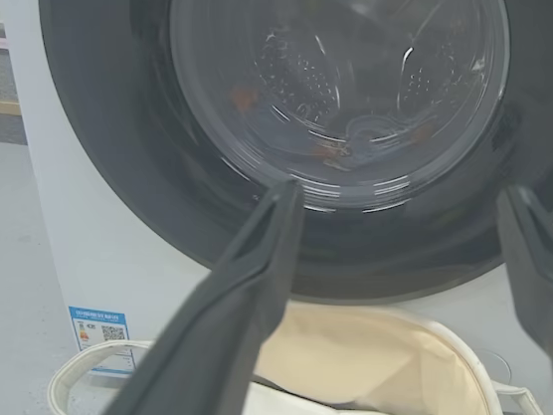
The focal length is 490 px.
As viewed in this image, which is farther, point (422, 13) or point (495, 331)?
point (495, 331)

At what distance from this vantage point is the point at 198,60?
0.472 metres

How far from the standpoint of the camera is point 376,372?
57.9 cm

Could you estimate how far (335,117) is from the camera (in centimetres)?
47.9

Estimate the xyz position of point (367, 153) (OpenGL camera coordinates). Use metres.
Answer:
(0.089, 0.052, -0.486)

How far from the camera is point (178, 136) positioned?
0.483 metres

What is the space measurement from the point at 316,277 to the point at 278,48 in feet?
0.731

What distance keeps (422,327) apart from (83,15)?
0.433 meters

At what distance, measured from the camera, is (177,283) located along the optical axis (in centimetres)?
60.7

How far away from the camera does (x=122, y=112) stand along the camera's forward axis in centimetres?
46.6

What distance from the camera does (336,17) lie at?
1.382 feet

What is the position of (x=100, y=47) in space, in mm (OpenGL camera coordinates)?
(-141, 133, -439)

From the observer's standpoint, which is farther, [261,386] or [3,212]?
[3,212]

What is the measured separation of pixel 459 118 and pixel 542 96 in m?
0.084

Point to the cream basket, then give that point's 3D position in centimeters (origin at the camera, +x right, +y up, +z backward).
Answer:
(478, 404), at (18.9, -19.0, -45.7)

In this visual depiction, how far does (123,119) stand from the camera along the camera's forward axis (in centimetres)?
46.8

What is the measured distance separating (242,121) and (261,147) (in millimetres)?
32

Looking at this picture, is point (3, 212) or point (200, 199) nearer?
point (200, 199)
